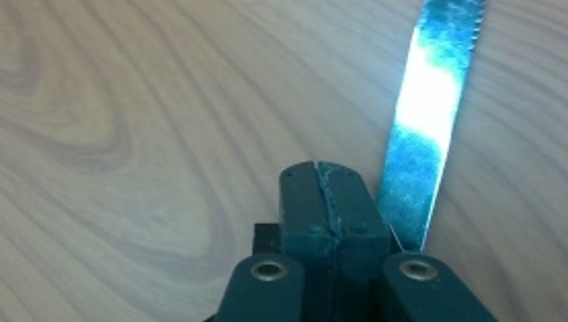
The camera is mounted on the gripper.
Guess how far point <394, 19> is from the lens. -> 12.5 cm
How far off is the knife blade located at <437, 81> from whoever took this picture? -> 11.7 cm
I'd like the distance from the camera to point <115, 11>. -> 15.0 cm
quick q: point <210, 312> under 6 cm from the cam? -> no
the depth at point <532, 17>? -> 11.6 cm
